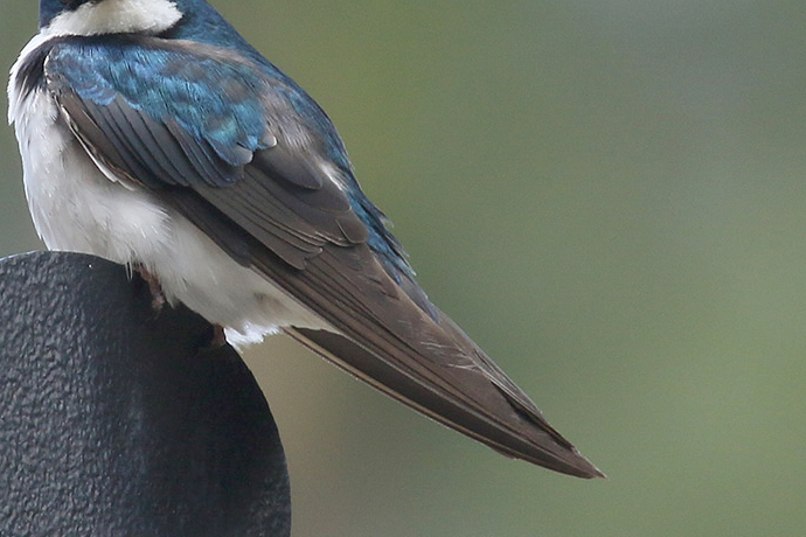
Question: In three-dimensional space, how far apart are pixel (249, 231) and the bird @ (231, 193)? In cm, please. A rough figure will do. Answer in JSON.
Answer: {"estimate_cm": 1}

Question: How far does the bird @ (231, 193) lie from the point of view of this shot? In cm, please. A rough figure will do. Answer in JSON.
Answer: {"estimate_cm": 32}

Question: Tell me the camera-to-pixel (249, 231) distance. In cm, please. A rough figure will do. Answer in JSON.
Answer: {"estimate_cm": 31}

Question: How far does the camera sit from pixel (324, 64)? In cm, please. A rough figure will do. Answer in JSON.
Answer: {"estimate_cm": 45}

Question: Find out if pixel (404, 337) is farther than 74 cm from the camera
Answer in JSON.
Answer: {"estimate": false}

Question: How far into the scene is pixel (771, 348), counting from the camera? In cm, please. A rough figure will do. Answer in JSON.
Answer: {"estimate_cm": 47}

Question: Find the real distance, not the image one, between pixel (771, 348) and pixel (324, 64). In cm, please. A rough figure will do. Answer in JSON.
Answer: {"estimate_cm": 13}

